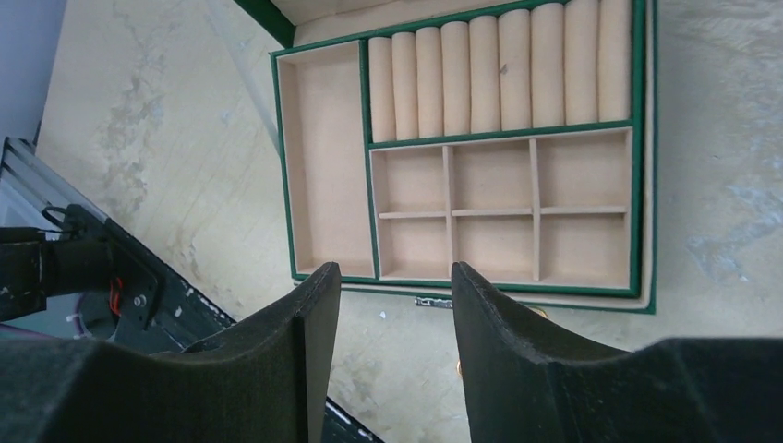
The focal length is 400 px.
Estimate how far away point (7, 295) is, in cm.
36.8
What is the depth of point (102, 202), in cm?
49.9
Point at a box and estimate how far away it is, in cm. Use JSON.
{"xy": [465, 117], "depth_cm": 23.9}
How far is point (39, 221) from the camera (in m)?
0.549
